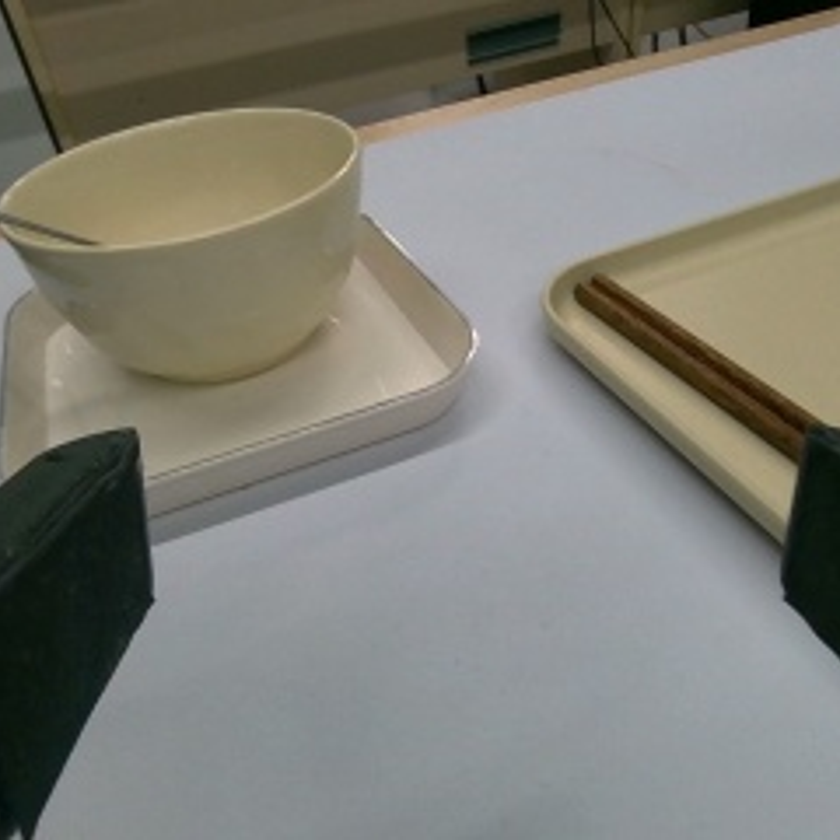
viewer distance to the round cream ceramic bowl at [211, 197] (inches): 12
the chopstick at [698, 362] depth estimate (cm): 23
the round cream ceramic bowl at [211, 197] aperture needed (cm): 10
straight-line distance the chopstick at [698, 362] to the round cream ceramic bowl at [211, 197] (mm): 194
